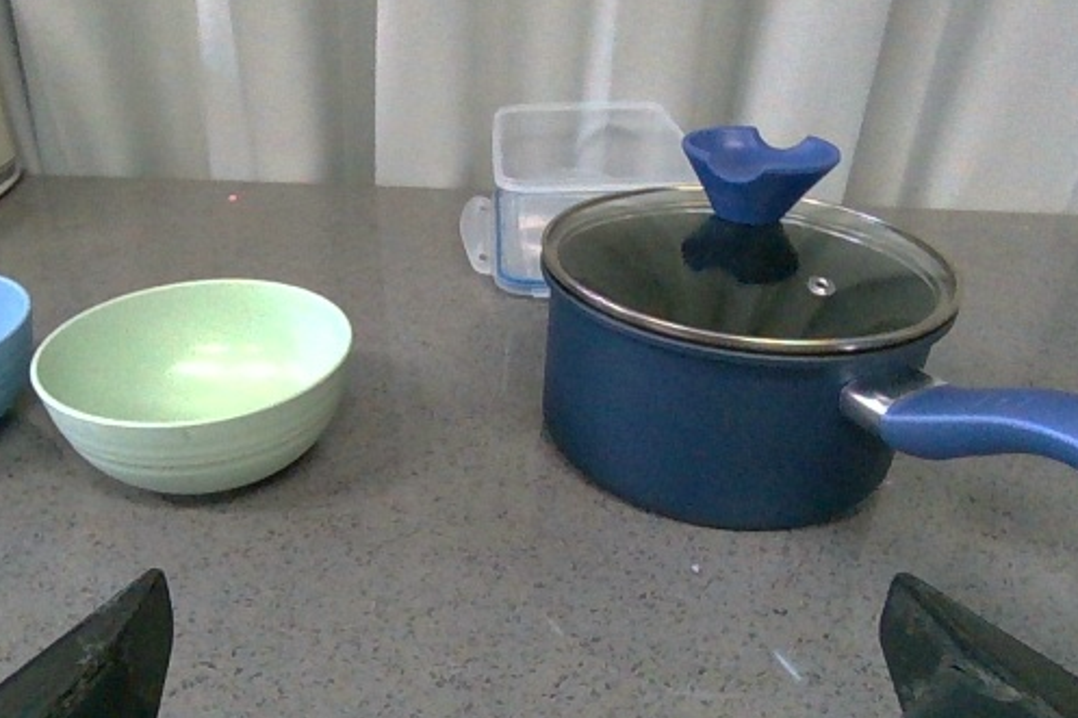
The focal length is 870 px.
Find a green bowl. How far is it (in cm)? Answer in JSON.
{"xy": [189, 389], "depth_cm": 42.4}
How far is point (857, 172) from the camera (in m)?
0.724
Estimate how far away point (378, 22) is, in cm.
69.0
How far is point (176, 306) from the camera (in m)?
0.423
